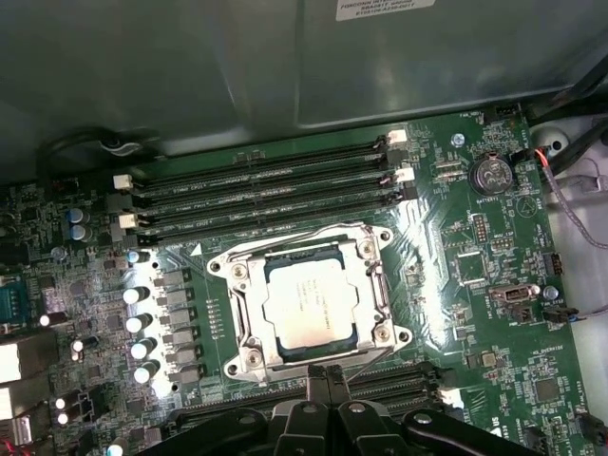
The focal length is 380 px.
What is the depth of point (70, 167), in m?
0.197
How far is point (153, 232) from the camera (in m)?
0.201
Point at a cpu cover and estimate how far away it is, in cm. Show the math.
Position in the image: (382, 297)
Endpoints: (234, 321), (387, 292)
Span in pixels = √((387 - 234)² + (321 - 292)²) = 156 px
Real span ≈ 8.3 cm
Depth = focal length × real span / span in pixels = 380 × 8.3 / 156 = 20.2 cm
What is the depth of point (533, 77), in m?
0.190
